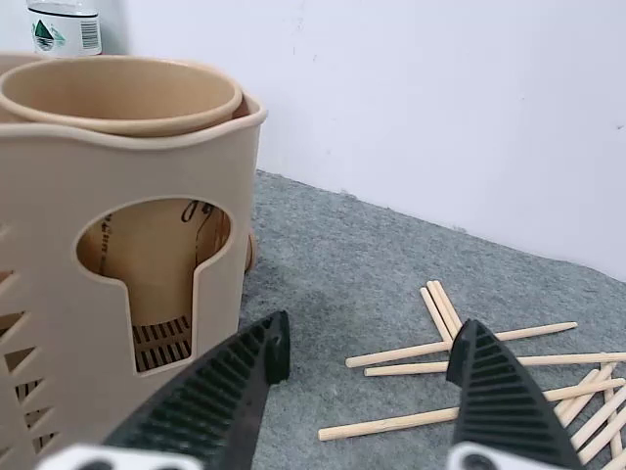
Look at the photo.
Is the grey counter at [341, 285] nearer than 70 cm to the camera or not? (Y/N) Y
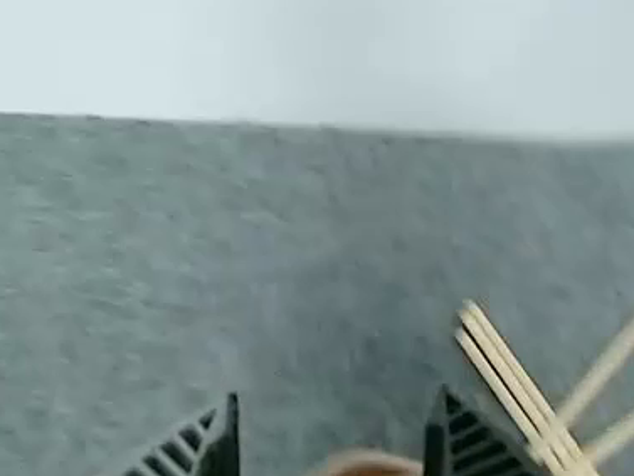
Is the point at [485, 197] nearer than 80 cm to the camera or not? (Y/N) Y
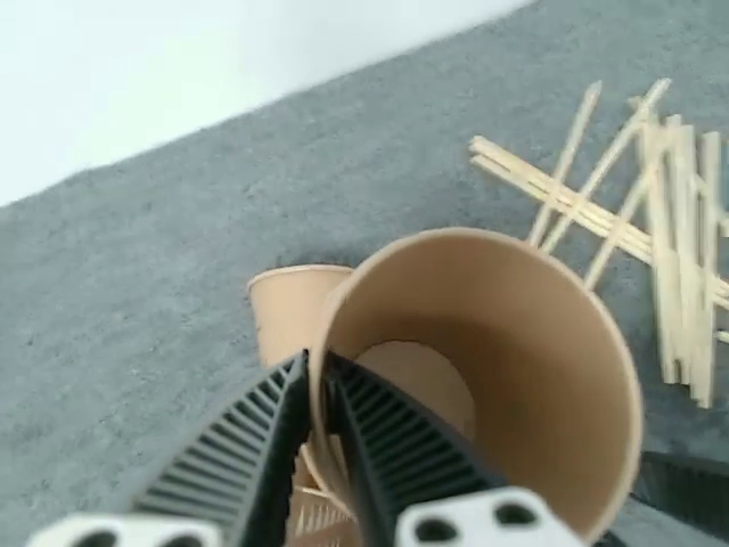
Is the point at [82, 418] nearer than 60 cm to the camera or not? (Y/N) Y
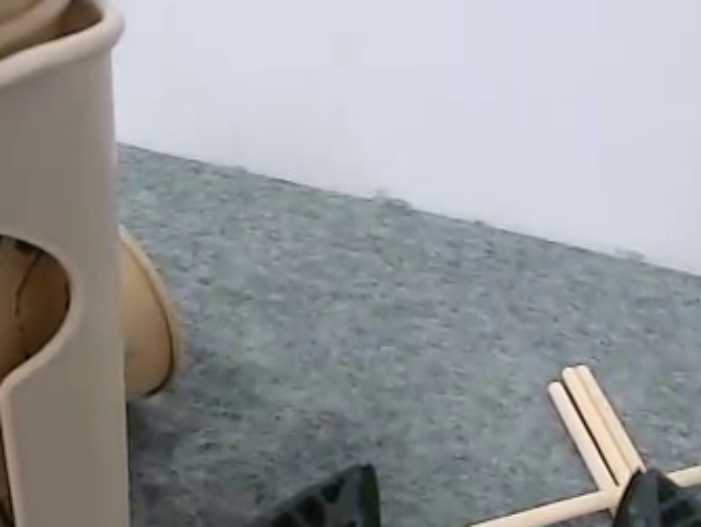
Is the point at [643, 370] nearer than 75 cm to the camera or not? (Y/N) Y
